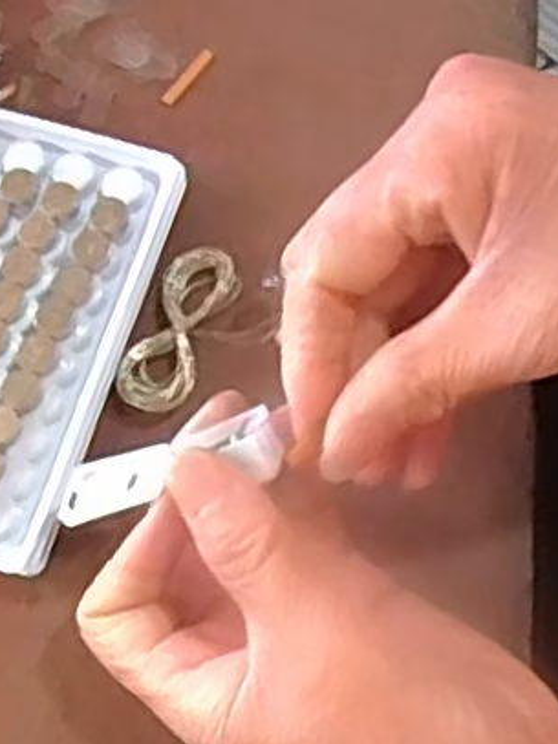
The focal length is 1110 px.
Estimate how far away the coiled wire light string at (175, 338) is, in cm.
32.5
